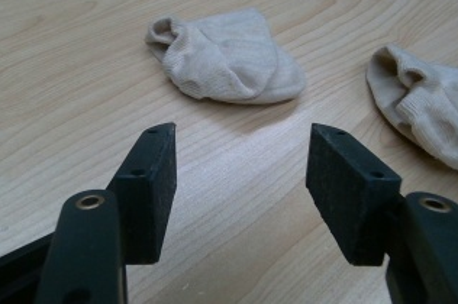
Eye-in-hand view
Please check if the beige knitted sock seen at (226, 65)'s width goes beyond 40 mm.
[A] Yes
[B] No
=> [A]
